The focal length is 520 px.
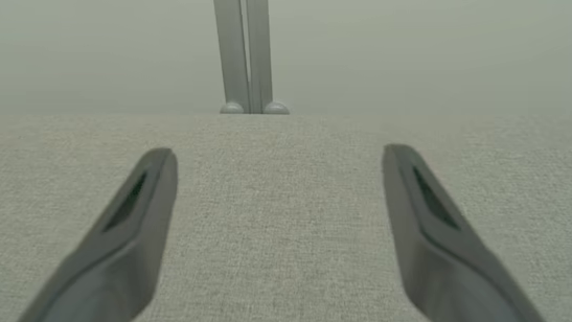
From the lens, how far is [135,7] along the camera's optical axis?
724mm

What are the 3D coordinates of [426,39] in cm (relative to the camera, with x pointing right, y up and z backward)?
(19.2, 16.6, -70.5)

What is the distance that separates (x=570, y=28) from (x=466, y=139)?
375mm

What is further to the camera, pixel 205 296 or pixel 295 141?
pixel 295 141

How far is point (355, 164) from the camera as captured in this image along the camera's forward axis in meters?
0.390

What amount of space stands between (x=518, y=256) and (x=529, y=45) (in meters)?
0.486

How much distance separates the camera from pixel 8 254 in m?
0.312

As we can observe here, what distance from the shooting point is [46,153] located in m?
0.419

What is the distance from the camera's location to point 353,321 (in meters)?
0.266

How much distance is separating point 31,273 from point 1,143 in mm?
195

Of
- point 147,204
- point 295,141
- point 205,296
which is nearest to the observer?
point 147,204

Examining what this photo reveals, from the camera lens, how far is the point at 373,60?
728 millimetres

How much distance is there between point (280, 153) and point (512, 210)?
16.8 centimetres

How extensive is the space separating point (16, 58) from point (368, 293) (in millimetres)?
727

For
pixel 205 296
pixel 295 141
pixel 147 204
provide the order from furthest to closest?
1. pixel 295 141
2. pixel 205 296
3. pixel 147 204

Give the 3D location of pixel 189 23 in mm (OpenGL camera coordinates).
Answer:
(-137, 198, -728)

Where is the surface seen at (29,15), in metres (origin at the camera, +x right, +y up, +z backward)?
(-0.385, 0.219, -0.746)

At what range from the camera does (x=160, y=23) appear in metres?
0.732

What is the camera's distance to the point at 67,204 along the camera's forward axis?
353 mm

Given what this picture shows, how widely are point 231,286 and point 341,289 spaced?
0.059 m

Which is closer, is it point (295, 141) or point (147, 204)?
point (147, 204)

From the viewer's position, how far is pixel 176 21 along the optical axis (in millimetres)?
728
